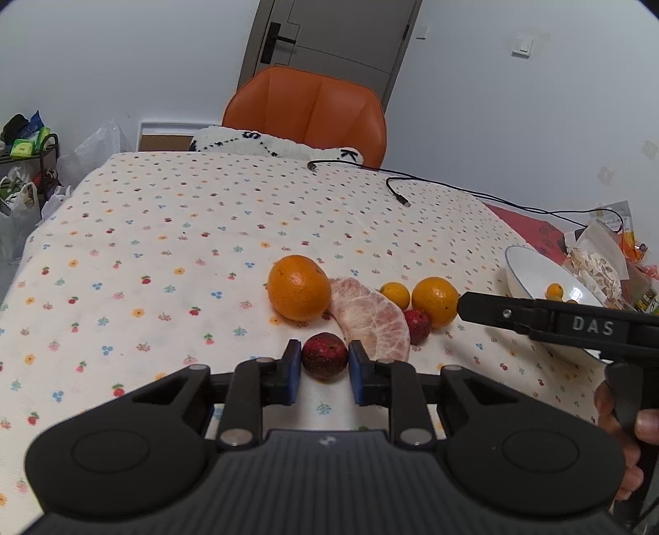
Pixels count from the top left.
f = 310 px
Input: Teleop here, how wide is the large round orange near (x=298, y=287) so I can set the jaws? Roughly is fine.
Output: 4 cm
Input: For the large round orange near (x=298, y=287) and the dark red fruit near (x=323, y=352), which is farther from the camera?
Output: The large round orange
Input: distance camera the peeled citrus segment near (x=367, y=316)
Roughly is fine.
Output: 18 cm
